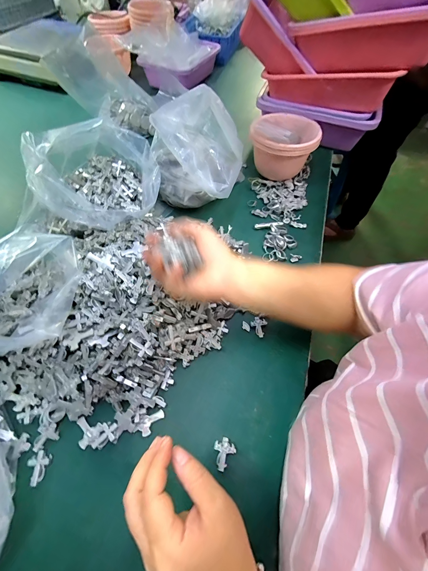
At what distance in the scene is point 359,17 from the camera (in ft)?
1.402

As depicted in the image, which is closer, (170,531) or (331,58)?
(170,531)

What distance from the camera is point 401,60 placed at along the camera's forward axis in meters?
0.467

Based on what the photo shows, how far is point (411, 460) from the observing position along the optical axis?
184 millimetres

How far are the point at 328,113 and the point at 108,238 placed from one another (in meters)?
0.570

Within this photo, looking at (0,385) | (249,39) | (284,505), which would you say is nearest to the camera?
(284,505)

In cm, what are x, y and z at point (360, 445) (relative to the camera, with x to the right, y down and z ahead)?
(12.7, 13.9, 21.5)

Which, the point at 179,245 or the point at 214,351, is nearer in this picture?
the point at 179,245

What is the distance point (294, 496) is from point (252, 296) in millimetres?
209

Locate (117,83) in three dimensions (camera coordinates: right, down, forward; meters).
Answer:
(-0.245, -0.513, 0.632)

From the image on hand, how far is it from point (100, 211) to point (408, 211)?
5.458ft

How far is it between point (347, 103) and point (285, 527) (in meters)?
0.756

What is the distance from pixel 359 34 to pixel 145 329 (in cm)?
64.1

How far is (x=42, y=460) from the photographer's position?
1.010ft

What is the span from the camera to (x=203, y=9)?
1.014 m

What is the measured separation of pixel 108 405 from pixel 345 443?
29.0 cm

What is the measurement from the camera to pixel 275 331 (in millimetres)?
398

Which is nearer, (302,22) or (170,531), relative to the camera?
(170,531)

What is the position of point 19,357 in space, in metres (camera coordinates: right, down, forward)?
(-0.278, 0.102, 0.354)

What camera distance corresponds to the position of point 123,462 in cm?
31.1

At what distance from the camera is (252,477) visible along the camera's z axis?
0.302 m

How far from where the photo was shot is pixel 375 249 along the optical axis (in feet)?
4.576

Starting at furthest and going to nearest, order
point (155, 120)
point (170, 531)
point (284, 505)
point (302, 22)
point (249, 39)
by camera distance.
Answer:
point (249, 39) → point (302, 22) → point (155, 120) → point (284, 505) → point (170, 531)
